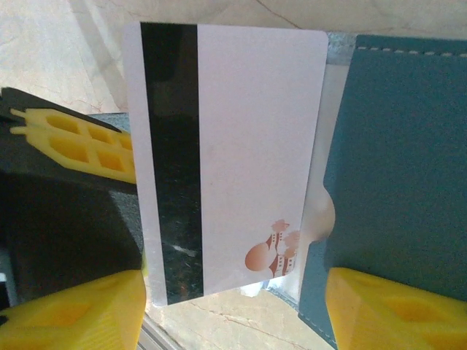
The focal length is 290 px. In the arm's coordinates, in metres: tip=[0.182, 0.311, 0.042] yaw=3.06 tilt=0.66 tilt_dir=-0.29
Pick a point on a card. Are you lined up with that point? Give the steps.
Card: pixel (224, 98)
Where the gripper would land, going straight down: (238, 280)
Gap right in the picture: about 0.000 m
Gap up in the picture: about 0.058 m
Picture right, in the arm's axes = (cos(yaw), sin(yaw)) = (cos(3.06), sin(3.06)) = (-0.997, 0.082)
Picture up, in the arm's axes = (-sin(yaw), cos(yaw)) = (-0.082, -0.997)
Move = gap right * picture right + gap up * picture up = 0.000 * (-0.997, 0.082) + 0.058 * (-0.082, -0.997) = (-0.005, -0.058) m
New position = tip + move = (0.182, 0.311) + (-0.005, -0.058) = (0.177, 0.253) m
Length of the move = sqrt((-0.005)^2 + (-0.058)^2) = 0.058 m
Lined up (within 0.02 m)? 0.058 >= 0.02, so no
